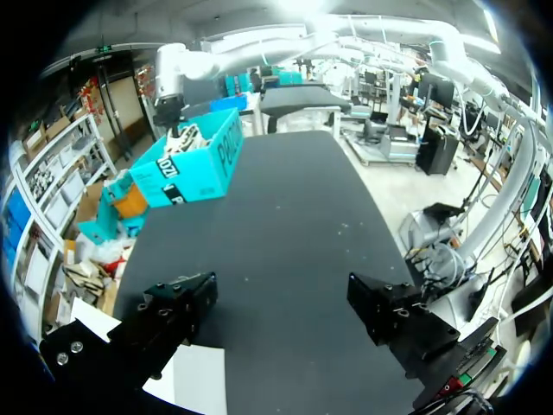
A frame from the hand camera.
1. Which of these is closer to the viewer: the surface at (x=179, y=179) or the surface at (x=419, y=188)?
The surface at (x=179, y=179), I think.
2. Tell me how far into the scene the shoebox @ (x=186, y=169) sits, measured from the camera. A rough figure will do.
Maybe 0.41 meters.
3. Which is the closer of the two, the surface at (x=350, y=250) or the surface at (x=282, y=73)?
The surface at (x=350, y=250) is nearer the lens.
4. how far away is the surface at (x=366, y=171) from the camera in this shot
A rough figure will do.
Close to 1.72 meters.
